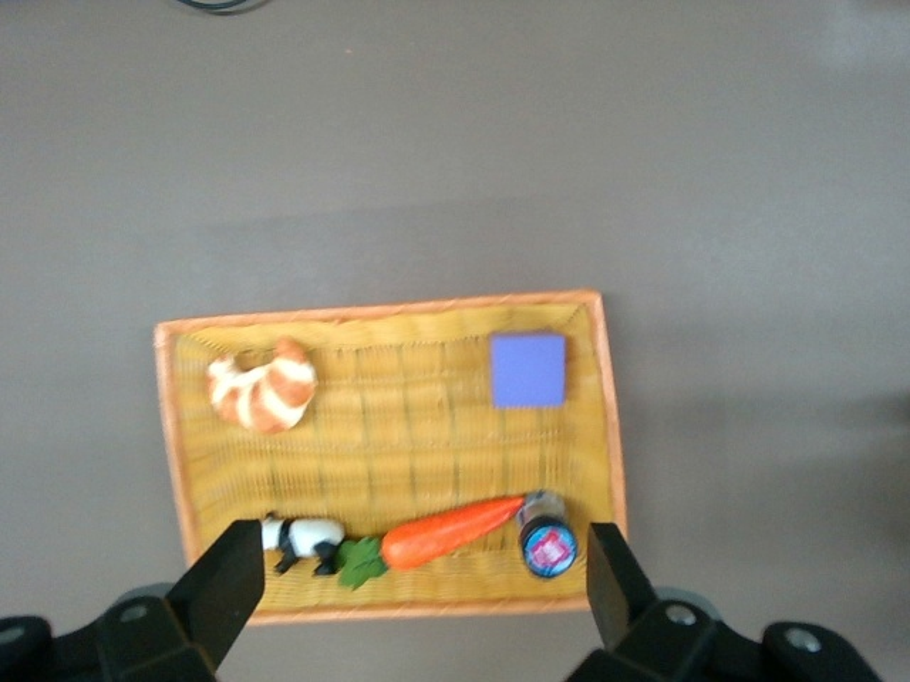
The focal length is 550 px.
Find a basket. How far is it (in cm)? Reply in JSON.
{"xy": [403, 439], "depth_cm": 54.5}
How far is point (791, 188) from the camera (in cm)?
52.3
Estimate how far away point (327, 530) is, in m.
0.530
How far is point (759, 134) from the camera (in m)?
0.521
